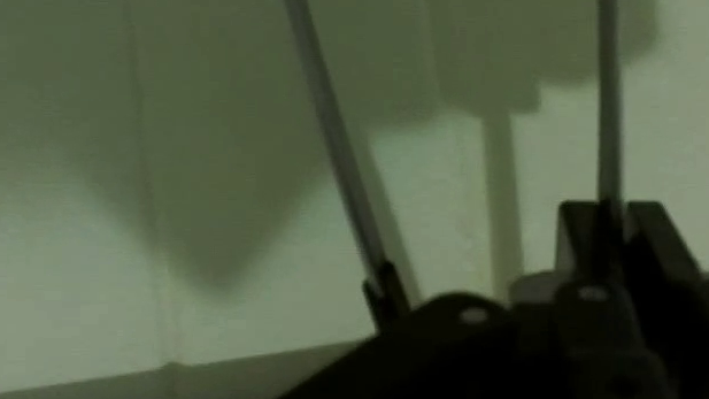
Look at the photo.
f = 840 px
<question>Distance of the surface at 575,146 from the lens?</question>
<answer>Looks like 23.1cm.</answer>
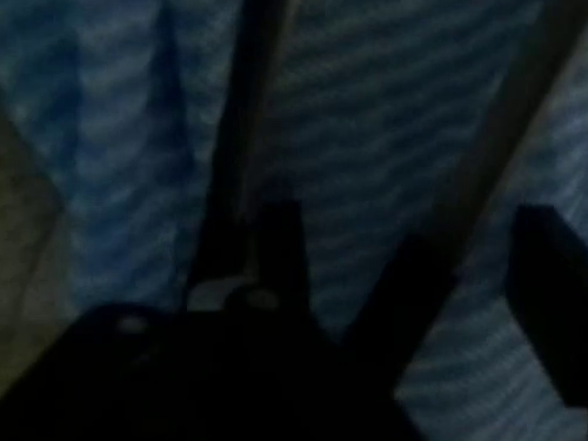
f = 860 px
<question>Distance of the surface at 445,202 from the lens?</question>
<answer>Looks like 15.4cm.</answer>
